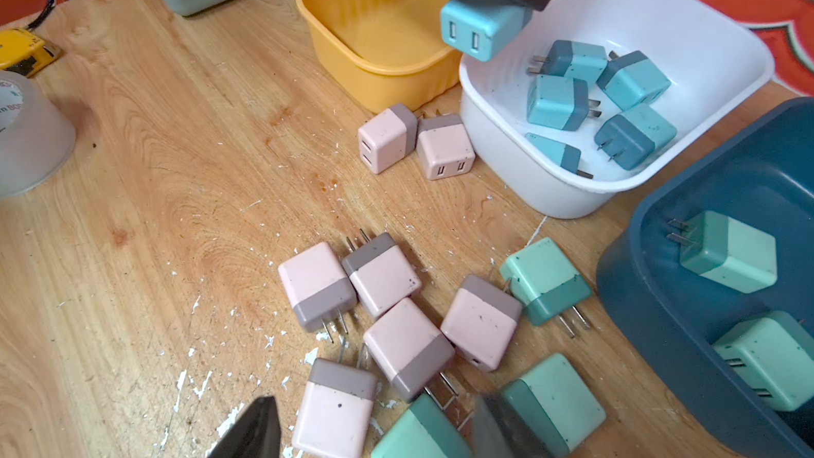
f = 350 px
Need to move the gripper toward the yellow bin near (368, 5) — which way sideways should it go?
left
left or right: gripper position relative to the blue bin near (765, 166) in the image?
left
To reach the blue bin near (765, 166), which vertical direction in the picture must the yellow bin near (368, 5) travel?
down
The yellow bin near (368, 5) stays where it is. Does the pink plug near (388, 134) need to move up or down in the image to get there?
up
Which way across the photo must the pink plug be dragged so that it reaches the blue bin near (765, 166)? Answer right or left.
right
